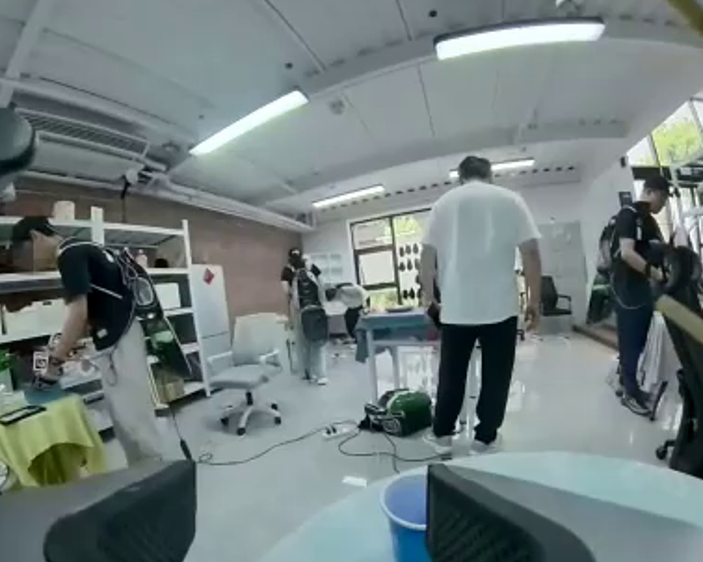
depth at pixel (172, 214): 3.47 m
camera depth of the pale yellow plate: not in the image
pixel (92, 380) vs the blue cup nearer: the blue cup
